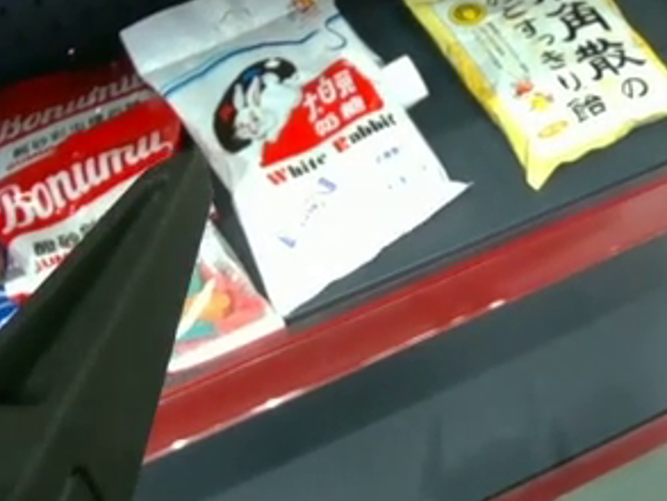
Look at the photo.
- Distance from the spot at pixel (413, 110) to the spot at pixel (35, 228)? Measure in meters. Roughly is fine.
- 0.24 meters
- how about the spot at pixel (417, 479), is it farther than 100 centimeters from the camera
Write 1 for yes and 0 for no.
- 0
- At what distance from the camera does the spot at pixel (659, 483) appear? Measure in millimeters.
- 824 millimeters
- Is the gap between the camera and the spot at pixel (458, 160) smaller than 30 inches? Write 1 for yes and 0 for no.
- 1
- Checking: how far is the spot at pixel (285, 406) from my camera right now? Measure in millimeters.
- 835 millimeters
